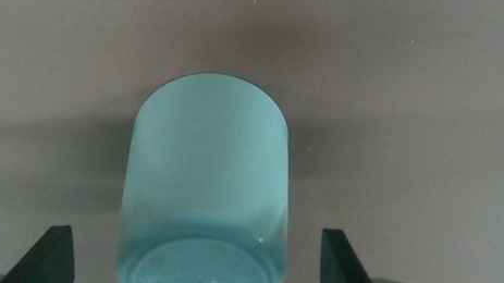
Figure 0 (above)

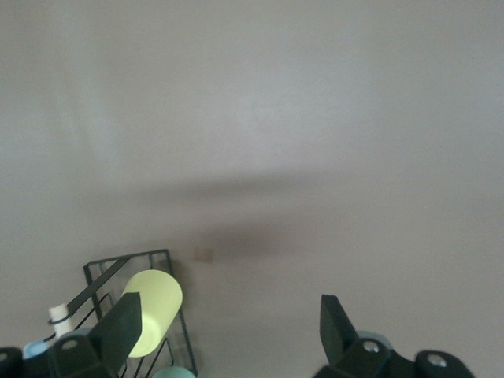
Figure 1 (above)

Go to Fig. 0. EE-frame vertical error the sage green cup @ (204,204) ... Up by 0.026 meters
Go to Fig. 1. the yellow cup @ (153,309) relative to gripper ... Left by 0.099 meters, down by 0.093 meters, forward by 0.165 meters
